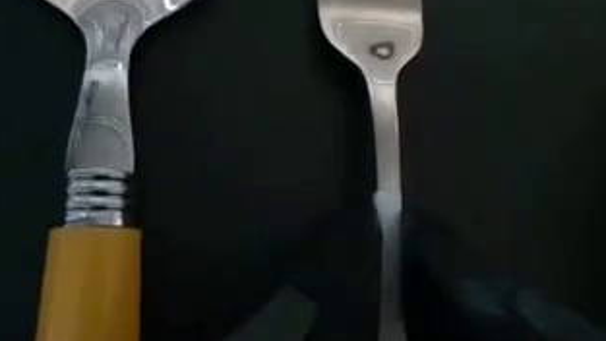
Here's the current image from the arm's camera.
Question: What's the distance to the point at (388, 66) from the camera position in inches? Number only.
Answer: 4.7

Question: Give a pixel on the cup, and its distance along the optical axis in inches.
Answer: cup not found

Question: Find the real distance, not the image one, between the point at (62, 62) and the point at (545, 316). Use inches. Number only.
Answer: 3.6

